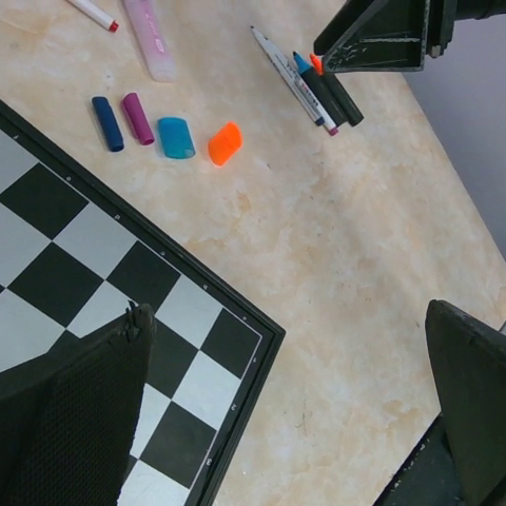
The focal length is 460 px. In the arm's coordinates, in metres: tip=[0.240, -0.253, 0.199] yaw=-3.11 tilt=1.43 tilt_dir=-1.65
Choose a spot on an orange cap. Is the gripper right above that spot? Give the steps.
Orange cap: at (225, 142)
Going straight down, the gripper lands at: (109, 405)
Error right in the image ≈ 0.044 m
Error up in the image ≈ 0.216 m
Image right, in the arm's axes = (cos(yaw), sin(yaw)) = (cos(-3.11), sin(-3.11)) = (-1.000, -0.032)
Image up, in the arm's axes = (-sin(yaw), cos(yaw)) = (0.032, -1.000)
Move = error right · image right + error up · image up = 0.044 · (-1.000, -0.032) + 0.216 · (0.032, -1.000) = (-0.037, -0.217) m
New position = tip + move = (0.240, -0.253) + (-0.037, -0.217) = (0.203, -0.470) m
Length of the move = √((-0.037)² + (-0.217)²) = 0.220 m
Lined up (within 0.02 m)? 0.220 ≥ 0.02, so no
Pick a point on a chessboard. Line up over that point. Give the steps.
Chessboard: at (1, 255)
Going straight down, the gripper lands at: (109, 405)
Error right in the image ≈ -0.081 m
Error up in the image ≈ 0.058 m
Image right, in the arm's axes = (cos(yaw), sin(yaw)) = (cos(-3.11), sin(-3.11)) = (-1.000, -0.032)
Image up, in the arm's axes = (-sin(yaw), cos(yaw)) = (0.032, -1.000)
Move = error right · image right + error up · image up = -0.081 · (-1.000, -0.032) + 0.058 · (0.032, -1.000) = (0.083, -0.055) m
New position = tip + move = (0.240, -0.253) + (0.083, -0.055) = (0.323, -0.308) m
Length of the move = √(0.083² + (-0.055)²) = 0.100 m
Lined up before moving (within 0.02 m)? 0.100 ≥ 0.02, so no
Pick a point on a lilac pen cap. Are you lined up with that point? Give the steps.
Lilac pen cap: at (132, 105)
Going straight down, the gripper lands at: (109, 405)
Error right in the image ≈ -0.033 m (measured parallel to the ground, though from here the point appears right of the landing spot)
Error up in the image ≈ 0.219 m
Image right, in the arm's axes = (cos(yaw), sin(yaw)) = (cos(-3.11), sin(-3.11)) = (-1.000, -0.032)
Image up, in the arm's axes = (-sin(yaw), cos(yaw)) = (0.032, -1.000)
Move = error right · image right + error up · image up = -0.033 · (-1.000, -0.032) + 0.219 · (0.032, -1.000) = (0.040, -0.218) m
New position = tip + move = (0.240, -0.253) + (0.040, -0.218) = (0.280, -0.471) m
Length of the move = √(0.040² + (-0.218)²) = 0.222 m
Lined up (within 0.02 m)? 0.222 ≥ 0.02, so no
